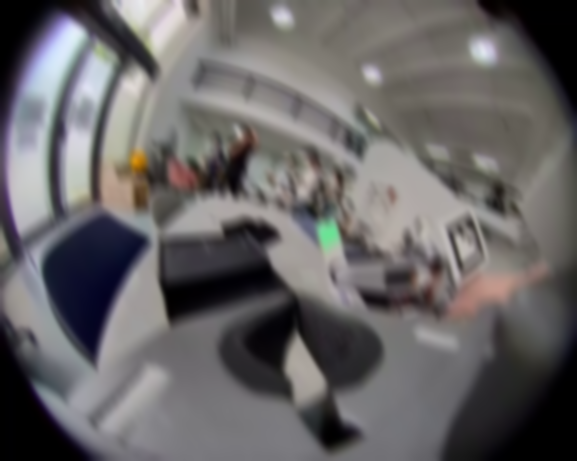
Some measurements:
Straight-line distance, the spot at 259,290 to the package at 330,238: 0.224 m.
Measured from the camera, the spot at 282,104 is 2.813 m away.
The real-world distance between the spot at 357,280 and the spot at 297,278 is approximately 0.313 m.
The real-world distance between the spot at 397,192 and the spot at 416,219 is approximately 0.885 m.
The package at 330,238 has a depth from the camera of 0.141 m.
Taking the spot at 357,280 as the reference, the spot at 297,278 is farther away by 0.291 m.
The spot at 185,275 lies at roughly 0.203 m from the camera.
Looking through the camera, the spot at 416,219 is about 2.479 m away.
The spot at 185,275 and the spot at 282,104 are 4.222 m apart.
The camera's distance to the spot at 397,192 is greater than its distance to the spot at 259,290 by 2.638 m.
